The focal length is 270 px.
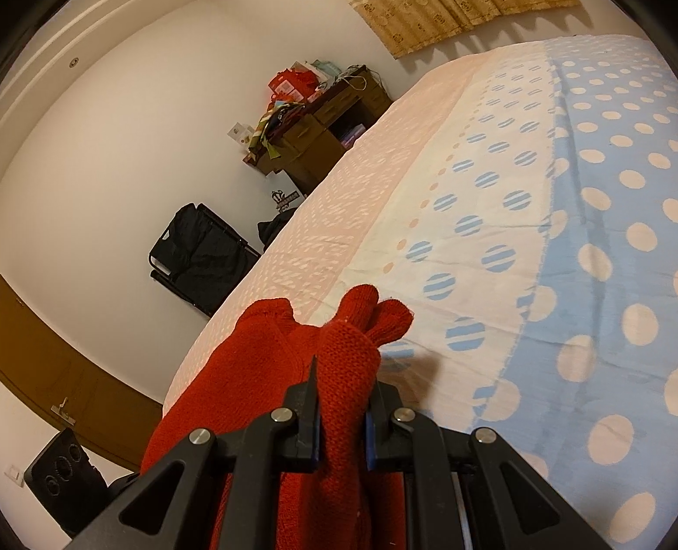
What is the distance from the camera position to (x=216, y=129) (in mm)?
1769

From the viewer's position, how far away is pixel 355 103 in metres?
1.91

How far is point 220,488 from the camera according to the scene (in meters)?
0.06

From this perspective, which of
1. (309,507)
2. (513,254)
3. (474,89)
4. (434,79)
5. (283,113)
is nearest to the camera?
(309,507)

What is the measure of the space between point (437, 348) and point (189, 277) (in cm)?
184.6

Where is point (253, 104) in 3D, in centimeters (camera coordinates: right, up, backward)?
(-72.5, 148.6, -189.5)

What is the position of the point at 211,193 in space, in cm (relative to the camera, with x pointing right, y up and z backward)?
(-97.1, 64.2, -183.4)

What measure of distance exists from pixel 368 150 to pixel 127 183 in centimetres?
190.0

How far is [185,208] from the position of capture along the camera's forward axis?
1.64 meters

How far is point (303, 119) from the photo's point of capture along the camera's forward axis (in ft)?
5.18

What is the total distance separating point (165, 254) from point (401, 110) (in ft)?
5.53

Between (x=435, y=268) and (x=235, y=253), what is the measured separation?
68.36 inches

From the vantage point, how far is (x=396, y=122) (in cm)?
61.3

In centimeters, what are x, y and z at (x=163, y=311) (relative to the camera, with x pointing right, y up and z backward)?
(-132.0, -24.9, -170.0)

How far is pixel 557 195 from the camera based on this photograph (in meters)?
0.17

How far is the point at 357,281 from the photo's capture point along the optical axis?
29.9 cm

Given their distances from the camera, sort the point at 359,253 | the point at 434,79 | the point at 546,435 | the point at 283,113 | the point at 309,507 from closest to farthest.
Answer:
1. the point at 309,507
2. the point at 546,435
3. the point at 359,253
4. the point at 434,79
5. the point at 283,113

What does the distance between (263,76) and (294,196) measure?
4.167 feet

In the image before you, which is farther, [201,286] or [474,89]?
[201,286]

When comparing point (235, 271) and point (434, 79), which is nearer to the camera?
point (434, 79)

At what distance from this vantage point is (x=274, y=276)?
1.515 ft

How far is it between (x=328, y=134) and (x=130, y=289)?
5.969ft

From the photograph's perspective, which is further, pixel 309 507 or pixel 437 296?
pixel 437 296
